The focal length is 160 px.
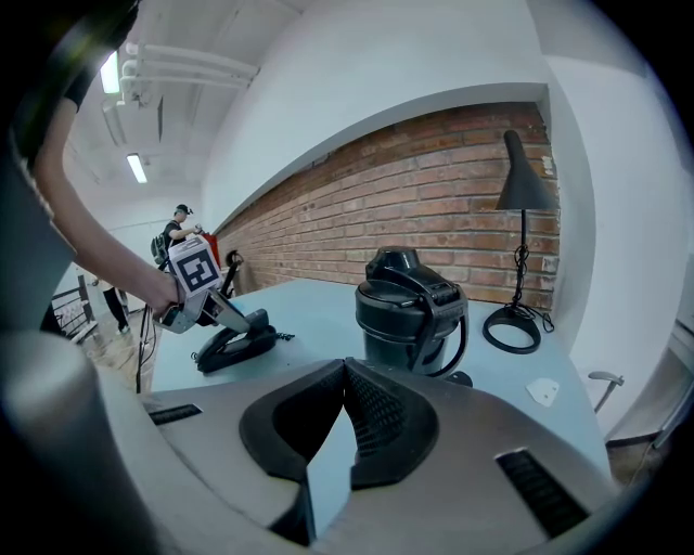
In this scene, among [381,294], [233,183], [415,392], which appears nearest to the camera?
[415,392]

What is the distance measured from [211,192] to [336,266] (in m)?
2.998

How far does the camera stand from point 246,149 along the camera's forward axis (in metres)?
1.067

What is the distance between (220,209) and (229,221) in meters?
0.216

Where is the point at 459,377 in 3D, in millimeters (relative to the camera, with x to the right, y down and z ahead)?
(185, 166, 214)

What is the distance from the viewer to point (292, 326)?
0.448 metres

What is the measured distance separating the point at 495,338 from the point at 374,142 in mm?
794

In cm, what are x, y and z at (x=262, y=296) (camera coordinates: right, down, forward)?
(-41.7, 9.7, 75.9)

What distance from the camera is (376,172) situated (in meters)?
0.611

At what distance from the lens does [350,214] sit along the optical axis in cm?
74.1

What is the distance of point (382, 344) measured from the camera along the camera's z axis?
12.1 centimetres

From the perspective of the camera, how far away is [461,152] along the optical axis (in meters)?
0.402

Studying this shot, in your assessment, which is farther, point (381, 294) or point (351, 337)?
point (351, 337)

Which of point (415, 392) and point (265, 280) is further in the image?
point (265, 280)

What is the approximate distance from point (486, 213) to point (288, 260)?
115.2cm

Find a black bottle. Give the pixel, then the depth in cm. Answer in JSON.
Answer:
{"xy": [410, 308], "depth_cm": 9.9}

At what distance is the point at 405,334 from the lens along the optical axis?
100 mm

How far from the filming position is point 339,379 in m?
0.095
